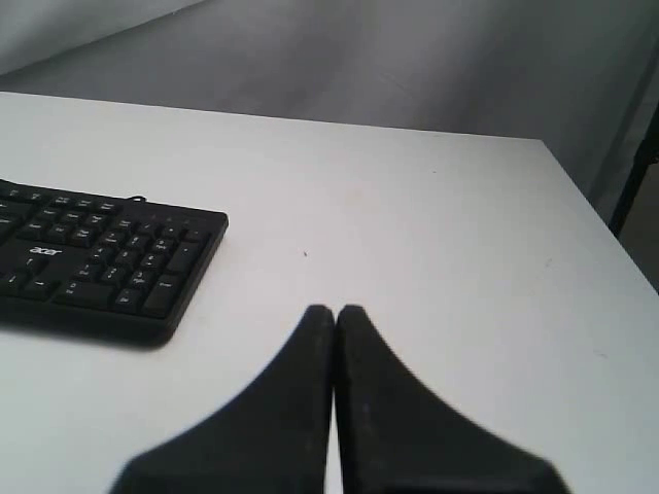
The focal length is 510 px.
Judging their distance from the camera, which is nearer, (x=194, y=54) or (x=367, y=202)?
(x=367, y=202)

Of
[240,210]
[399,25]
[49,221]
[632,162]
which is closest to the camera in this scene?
[49,221]

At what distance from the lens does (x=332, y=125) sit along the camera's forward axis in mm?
679

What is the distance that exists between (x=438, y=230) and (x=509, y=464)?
0.440 meters

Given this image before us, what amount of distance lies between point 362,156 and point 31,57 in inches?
23.75

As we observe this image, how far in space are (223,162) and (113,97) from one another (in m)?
0.432

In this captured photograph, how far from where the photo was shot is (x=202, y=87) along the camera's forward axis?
87.7 cm

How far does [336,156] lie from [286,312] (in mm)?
271

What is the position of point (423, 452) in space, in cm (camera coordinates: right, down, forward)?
(1.1, 2.6, 5.8)

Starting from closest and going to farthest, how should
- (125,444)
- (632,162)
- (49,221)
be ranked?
(125,444) < (49,221) < (632,162)

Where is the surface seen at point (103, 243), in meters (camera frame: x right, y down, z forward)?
(-0.170, 0.013, 0.385)

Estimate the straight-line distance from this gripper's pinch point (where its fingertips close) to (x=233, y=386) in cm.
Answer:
21.4

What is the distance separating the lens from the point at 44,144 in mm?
558

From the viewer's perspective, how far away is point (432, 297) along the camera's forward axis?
40.2 centimetres

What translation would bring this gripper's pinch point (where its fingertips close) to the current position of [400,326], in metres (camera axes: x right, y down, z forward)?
(0.050, 0.040, 0.252)

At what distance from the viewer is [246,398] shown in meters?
0.075

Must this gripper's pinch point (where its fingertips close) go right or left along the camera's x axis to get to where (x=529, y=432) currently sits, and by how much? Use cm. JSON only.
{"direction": "right", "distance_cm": 11.9}

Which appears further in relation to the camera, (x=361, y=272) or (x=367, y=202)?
(x=367, y=202)

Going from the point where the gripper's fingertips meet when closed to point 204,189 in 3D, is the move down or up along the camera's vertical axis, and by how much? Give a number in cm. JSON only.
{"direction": "up", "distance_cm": 7.1}

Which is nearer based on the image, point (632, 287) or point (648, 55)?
point (632, 287)

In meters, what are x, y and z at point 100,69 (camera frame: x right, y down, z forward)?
(-0.380, -0.262, 0.851)

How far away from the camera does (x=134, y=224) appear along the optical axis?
0.408m

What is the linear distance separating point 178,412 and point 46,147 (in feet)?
1.274

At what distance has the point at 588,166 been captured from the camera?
0.980 m

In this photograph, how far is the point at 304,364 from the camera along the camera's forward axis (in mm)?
86

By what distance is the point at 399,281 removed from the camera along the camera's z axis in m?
0.416

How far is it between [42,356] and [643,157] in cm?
99.6
